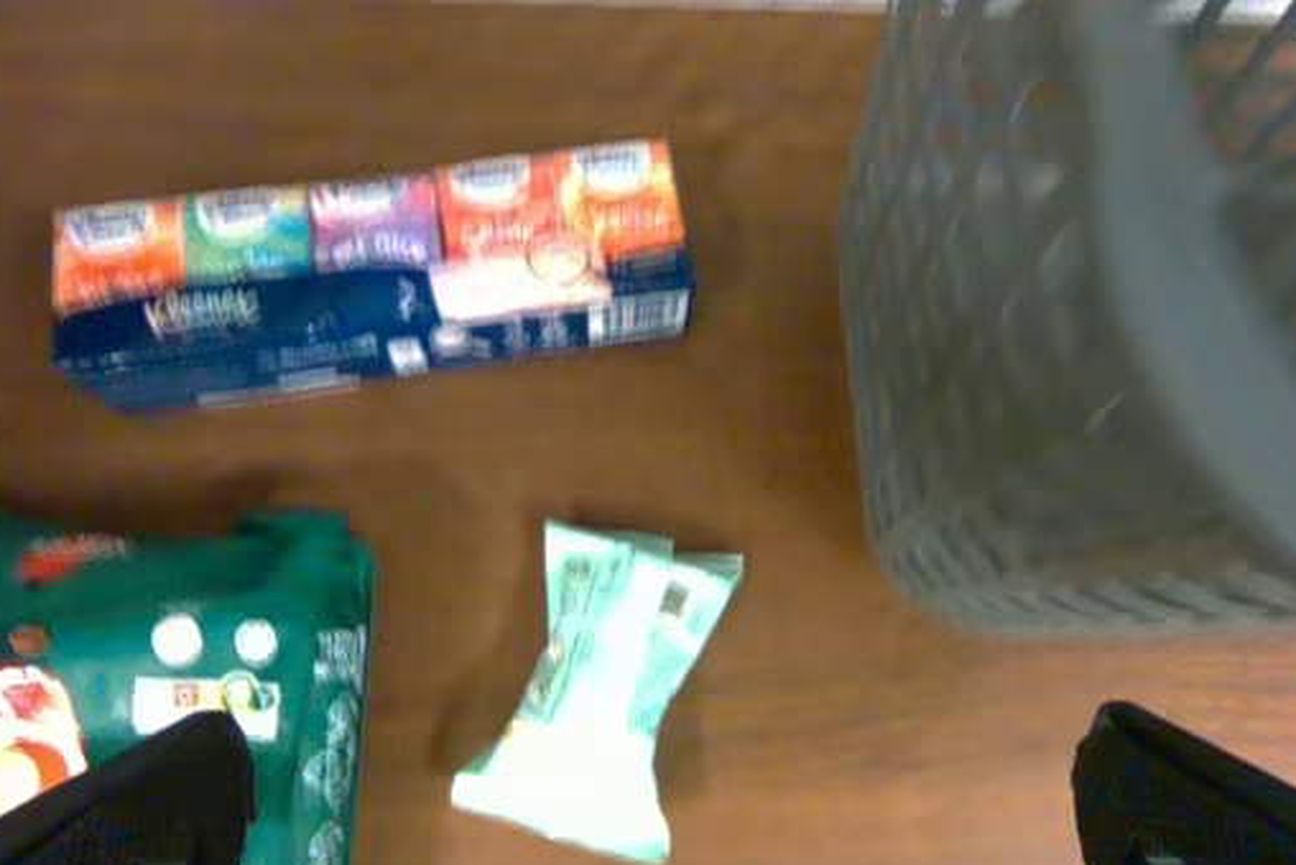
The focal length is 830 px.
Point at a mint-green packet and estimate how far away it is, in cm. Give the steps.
Pixel: (559, 779)
Opposite edges: (555, 839), (635, 535)
Size in pixels = sqrt((635 - 555)^2 + (839 - 535)^2) = 314 px
Actual size: about 12.1 cm
Distance = focal length * actual size / size in pixels = 830 * 12.1 / 314 = 32.0 cm
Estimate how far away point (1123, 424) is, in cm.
14.5
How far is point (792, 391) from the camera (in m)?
0.402
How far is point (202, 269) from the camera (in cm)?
34.2
